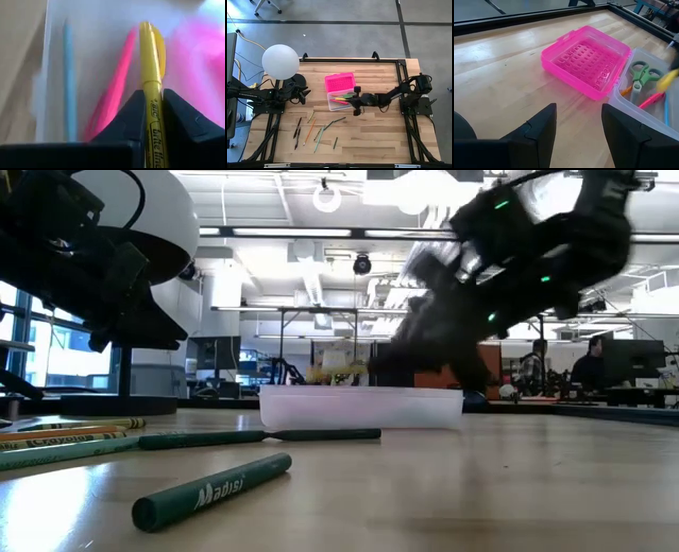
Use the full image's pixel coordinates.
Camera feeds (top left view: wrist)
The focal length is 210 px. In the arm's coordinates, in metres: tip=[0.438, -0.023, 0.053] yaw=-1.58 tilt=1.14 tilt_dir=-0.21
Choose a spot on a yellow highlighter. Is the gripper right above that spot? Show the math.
Yellow highlighter: at (151, 53)
Where the gripper would land: (150, 98)
Error right in the image ≈ -0.003 m
Error up in the image ≈ 0.024 m
Image right, in the arm's axes = (cos(yaw), sin(yaw)) = (cos(-1.58), sin(-1.58)) = (-0.009, -1.000)
Image up, in the arm's axes = (-sin(yaw), cos(yaw)) = (1.000, -0.009)
Move = error right · image right + error up · image up = -0.003 · (-0.009, -1.000) + 0.024 · (1.000, -0.009) = (0.024, 0.003) m
Goal = tip + move = (0.438, -0.023) + (0.024, 0.003) = (0.462, -0.020) m
Distance to move = √(0.024² + 0.003²) = 0.024 m
Lined up (within 0.02 m)? 0.024 ≥ 0.02, so no
